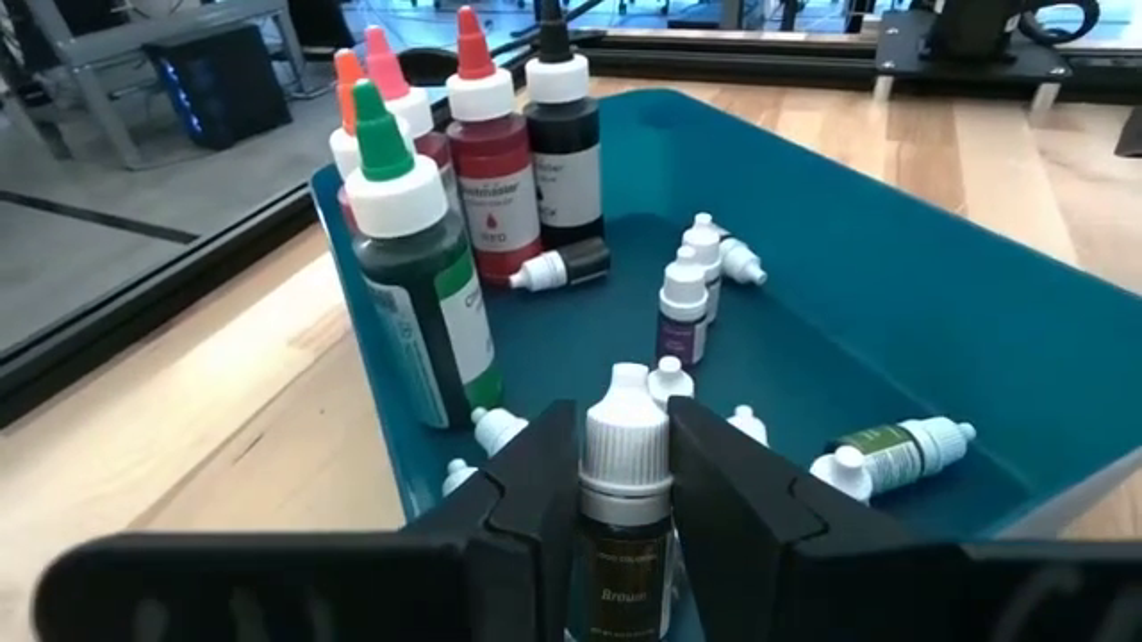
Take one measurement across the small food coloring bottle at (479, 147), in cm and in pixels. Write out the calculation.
Physical span ≈ 3.2 cm
Opposite edges: (453, 153), (526, 137)
Apparent span = √((526 − 453)² + (153 − 137)²) = 75 px
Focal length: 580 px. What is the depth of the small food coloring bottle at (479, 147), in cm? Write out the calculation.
Distance from the camera = focal length × physical span ÷ apparent span = 580 × 3.2 ÷ 75 = 24.7 cm
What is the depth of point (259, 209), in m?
0.334
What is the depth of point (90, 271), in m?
2.023
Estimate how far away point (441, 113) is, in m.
0.463
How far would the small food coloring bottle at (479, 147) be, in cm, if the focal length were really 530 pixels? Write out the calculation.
Distance from the camera = focal length × physical span ÷ apparent span = 530 × 3.2 ÷ 75 = 22.6 cm
